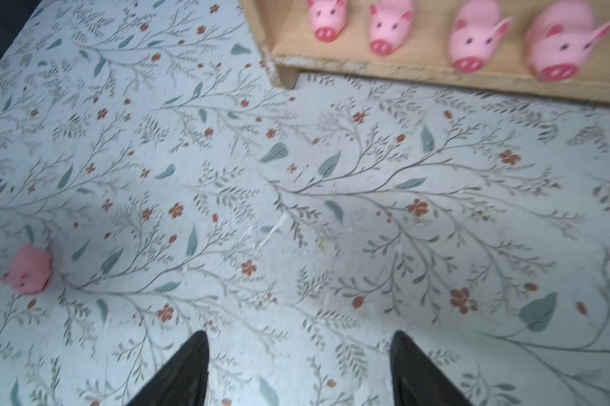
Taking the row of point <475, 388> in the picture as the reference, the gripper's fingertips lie above it.
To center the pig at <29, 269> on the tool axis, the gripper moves 27.4 centimeters to the left and 9.0 centimeters down.
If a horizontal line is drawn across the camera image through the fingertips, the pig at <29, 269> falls above it.
